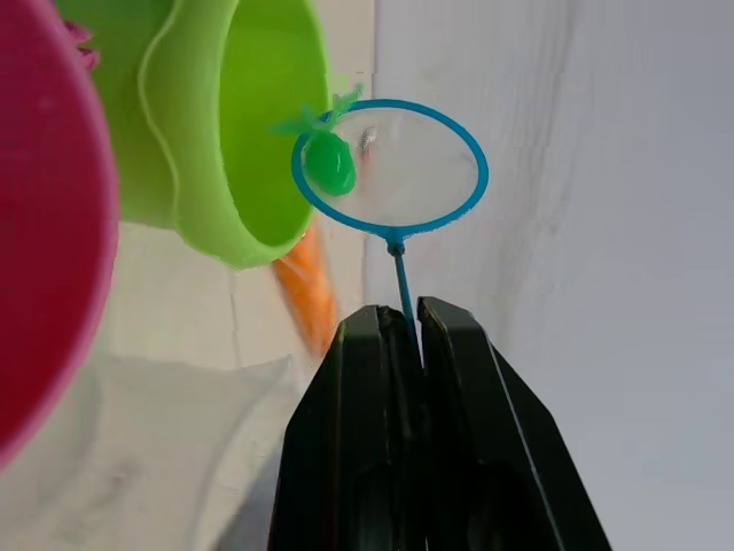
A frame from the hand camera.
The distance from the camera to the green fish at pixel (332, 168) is 169 mm.
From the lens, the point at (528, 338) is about 638 mm away.
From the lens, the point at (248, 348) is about 354 mm away.
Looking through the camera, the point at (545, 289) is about 601 mm away.
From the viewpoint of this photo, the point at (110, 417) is 219 mm away.
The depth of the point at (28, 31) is 84 mm.
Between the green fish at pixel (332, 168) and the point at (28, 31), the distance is 100 mm.
